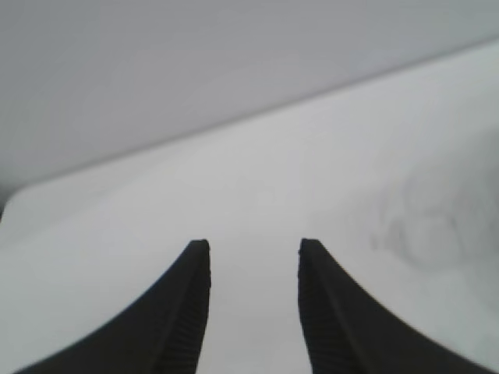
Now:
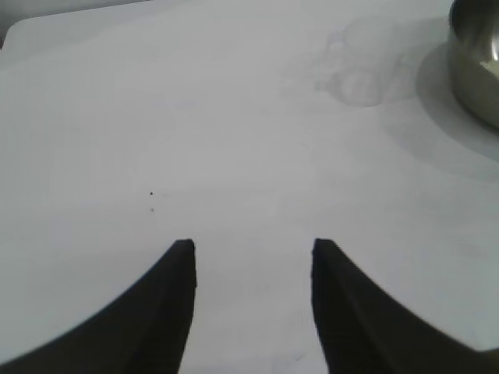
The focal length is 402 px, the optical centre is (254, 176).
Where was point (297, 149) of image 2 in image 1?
hidden
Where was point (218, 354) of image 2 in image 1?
out of view
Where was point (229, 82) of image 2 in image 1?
[260, 242]
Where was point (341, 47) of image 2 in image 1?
[392, 171]
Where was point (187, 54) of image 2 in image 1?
[205, 207]
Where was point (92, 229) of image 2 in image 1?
out of view
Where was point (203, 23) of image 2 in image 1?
[219, 162]
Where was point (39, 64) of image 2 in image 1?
[37, 246]
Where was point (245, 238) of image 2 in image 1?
out of view
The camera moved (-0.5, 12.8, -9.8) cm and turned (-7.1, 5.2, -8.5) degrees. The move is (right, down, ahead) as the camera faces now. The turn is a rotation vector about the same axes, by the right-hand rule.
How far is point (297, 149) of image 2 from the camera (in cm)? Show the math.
Match in image 1: hidden, so can't triangulate
Depth by eye ≈ 42.9 cm
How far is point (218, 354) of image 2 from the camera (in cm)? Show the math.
Match in image 1: out of view, so can't triangulate
Depth by eye ≈ 31.7 cm
